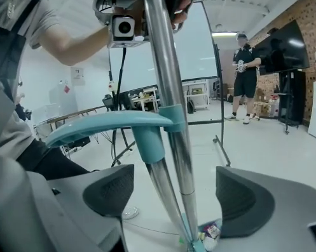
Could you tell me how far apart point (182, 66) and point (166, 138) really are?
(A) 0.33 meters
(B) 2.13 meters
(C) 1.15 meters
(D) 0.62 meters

(C) 1.15 meters

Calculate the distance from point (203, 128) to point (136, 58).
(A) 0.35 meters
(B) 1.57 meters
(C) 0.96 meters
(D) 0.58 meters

(B) 1.57 meters

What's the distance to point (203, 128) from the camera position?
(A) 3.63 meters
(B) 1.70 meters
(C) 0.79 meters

(B) 1.70 meters

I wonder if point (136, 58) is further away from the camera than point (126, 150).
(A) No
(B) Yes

(A) No

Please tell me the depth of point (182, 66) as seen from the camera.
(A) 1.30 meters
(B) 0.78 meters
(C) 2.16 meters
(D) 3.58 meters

(B) 0.78 meters

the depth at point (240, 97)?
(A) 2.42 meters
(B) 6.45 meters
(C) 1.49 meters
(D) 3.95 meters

(C) 1.49 meters

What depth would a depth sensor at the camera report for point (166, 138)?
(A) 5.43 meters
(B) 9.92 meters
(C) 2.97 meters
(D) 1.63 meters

(D) 1.63 meters

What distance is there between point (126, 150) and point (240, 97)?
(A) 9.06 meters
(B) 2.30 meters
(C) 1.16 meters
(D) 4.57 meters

(B) 2.30 meters

